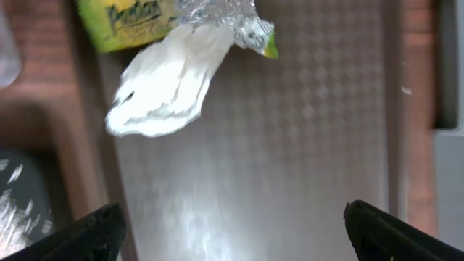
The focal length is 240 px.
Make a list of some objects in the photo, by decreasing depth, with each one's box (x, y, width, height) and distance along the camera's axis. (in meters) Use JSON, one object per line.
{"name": "yellow snack wrapper", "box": [78, 0, 100, 53], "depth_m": 0.175}
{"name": "clear plastic cup", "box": [0, 1, 22, 87], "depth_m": 0.173}
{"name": "white crumpled tissue", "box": [106, 24, 128, 113], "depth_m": 0.160}

